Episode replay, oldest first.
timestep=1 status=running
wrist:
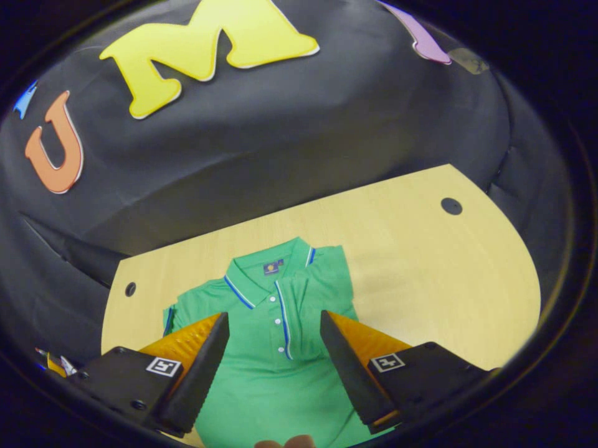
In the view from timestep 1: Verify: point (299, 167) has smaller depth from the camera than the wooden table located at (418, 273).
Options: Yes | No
No
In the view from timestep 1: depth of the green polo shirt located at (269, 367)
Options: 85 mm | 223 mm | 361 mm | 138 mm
223 mm
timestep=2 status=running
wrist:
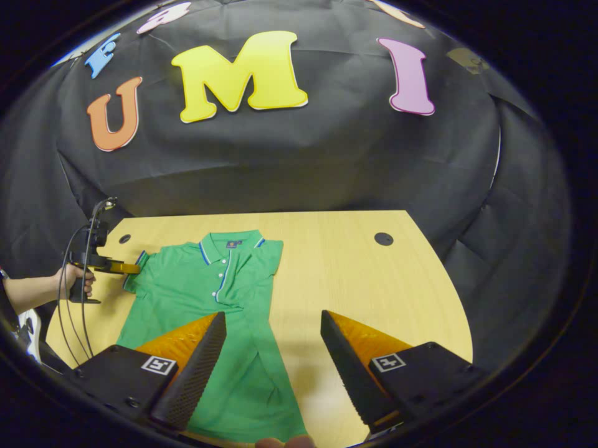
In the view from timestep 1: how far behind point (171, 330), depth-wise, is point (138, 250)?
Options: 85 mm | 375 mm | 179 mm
179 mm
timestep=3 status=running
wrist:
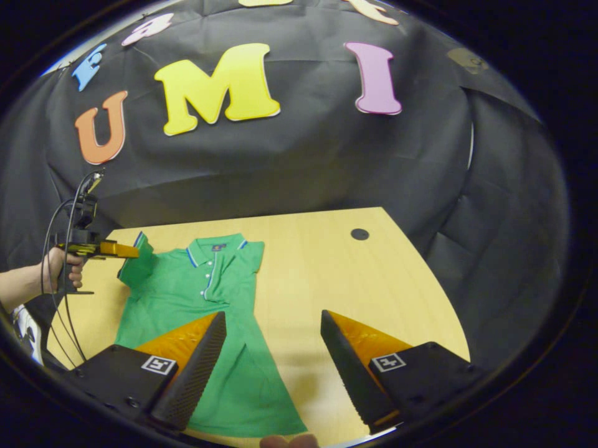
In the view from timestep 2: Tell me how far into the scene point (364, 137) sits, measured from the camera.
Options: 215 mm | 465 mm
465 mm
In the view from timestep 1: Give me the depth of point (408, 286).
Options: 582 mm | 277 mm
277 mm
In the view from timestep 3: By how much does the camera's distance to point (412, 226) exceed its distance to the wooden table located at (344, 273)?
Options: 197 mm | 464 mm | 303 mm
303 mm
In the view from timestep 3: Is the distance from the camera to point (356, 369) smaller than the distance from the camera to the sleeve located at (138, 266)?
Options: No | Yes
Yes
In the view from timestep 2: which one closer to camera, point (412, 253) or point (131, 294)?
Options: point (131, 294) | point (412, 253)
point (131, 294)
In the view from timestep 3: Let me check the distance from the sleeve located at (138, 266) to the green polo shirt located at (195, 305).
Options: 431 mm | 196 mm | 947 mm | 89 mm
196 mm
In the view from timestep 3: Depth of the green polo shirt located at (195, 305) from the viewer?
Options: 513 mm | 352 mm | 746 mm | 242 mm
352 mm
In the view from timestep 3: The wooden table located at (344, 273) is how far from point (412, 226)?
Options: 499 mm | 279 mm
499 mm
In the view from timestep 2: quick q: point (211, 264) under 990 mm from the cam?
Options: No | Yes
Yes
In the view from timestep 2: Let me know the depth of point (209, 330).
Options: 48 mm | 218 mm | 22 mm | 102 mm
102 mm
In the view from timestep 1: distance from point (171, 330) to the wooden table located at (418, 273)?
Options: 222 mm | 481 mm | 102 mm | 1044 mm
481 mm
